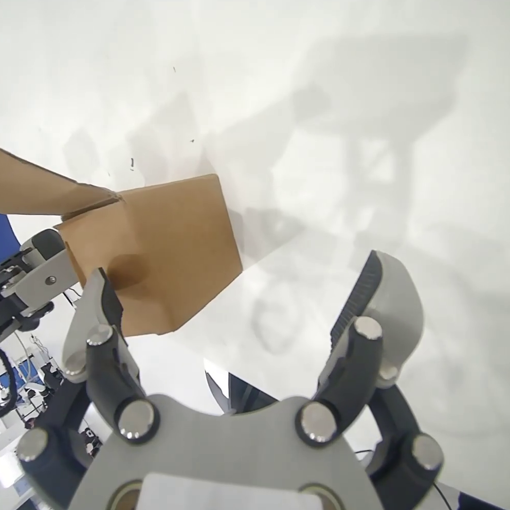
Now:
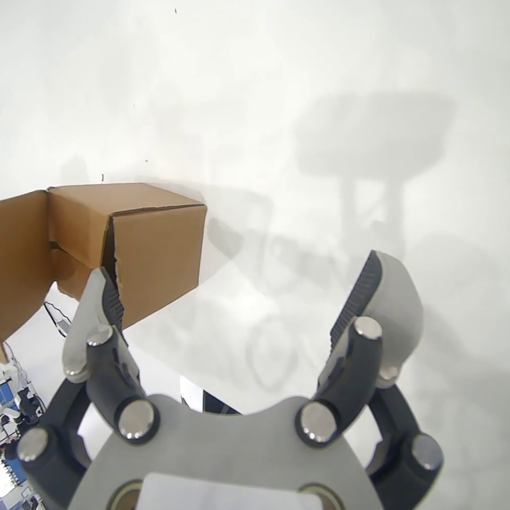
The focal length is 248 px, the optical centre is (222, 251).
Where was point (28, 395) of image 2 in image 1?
[51, 370]
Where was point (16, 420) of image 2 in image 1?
[42, 393]
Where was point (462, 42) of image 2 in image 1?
out of view
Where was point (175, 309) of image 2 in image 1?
[227, 310]
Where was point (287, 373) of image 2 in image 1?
hidden
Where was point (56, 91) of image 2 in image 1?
[63, 54]
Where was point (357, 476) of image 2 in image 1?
on the gripper
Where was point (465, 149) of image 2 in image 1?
out of view
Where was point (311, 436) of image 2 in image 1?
on the gripper
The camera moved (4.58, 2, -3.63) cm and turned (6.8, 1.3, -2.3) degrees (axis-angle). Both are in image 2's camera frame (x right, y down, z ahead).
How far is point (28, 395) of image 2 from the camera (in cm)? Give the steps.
In image 1: (51, 370)
Lens distortion: too large to triangulate
Estimated depth ≈ 396.9 cm
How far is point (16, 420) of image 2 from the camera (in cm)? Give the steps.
In image 1: (42, 393)
Lens distortion: too large to triangulate
Estimated depth ≈ 385.2 cm
